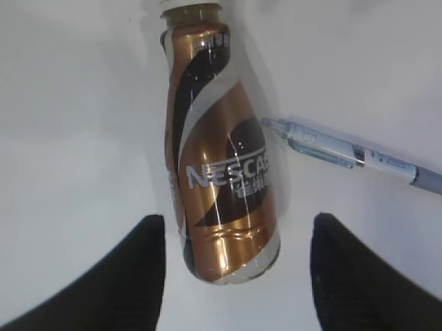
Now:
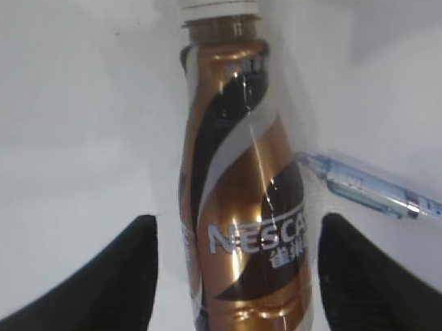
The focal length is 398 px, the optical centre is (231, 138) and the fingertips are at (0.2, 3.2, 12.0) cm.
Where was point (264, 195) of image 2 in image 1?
[228, 139]
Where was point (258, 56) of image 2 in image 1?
[219, 34]
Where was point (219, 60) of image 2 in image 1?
[189, 38]
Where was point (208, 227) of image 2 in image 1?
[186, 167]
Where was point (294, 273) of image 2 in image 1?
[257, 204]
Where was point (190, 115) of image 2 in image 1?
[170, 84]
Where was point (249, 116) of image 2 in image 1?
[215, 80]
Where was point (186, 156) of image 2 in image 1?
[168, 116]
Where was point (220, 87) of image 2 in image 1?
[190, 58]
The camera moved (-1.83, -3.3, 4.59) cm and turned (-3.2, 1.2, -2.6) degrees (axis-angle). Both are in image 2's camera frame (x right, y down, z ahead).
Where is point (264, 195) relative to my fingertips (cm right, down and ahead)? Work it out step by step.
Same point in image 1: (228, 139)
Lens distortion: small
Without the rotation = (228, 139) rotated by (3.2, -1.2, 2.6) degrees = (220, 116)
Parallax in y = 116 − 195 = -79 px
Pixels from centre = 116 − 138 = -22 px
Depth = (focal length × move down − pixels from centre × move ahead) / parallax = (398 × (-3.3) − (-22) × 4.59) / (-79) = (-1313.4 − (-100.98)) / (-79) = -1212.42 / (-79) = 15.3 cm
Right of the camera = (x − centre x) × depth / focal length = (264 − 231) × 15.3 / 398 = 1.3 cm
Down from the camera = (y − centre y) × depth / focal length = (195 − 138) × 15.3 / 398 = 2.2 cm
Offset = (right, down, depth) − fingertips = (1.3, 2.2, 15.3) − (0.2, 3.2, 12.0) = (1.1, -1.0, 3.3) cm
Would closing now pinch that exact spot? no
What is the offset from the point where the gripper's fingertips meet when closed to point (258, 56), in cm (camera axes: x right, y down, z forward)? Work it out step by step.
Same point in image 1: (219, 34)
Lens distortion: small
Without the rotation = (219, 34) rotated by (3.2, -1.2, 2.6) degrees = (216, 9)
Parallax in y = 9 − 56 = -47 px
Pixels from centre = 9 − 138 = -129 px
Depth = (focal length × move down − pixels from centre × move ahead) / parallax = (398 × (-3.3) − (-129) × 4.59) / (-47) = (-1313.4 − (-592.11)) / (-47) = -721.29 / (-47) = 15.3 cm
Right of the camera = (x − centre x) × depth / focal length = (258 − 231) × 15.3 / 398 = 1.0 cm
Down from the camera = (y − centre y) × depth / focal length = (56 − 138) × 15.3 / 398 = -3.2 cm
Offset = (right, down, depth) − fingertips = (1.0, -3.2, 15.3) − (0.2, 3.2, 12.0) = (0.8, -6.4, 3.3) cm
Would closing now pinch that exact spot? no
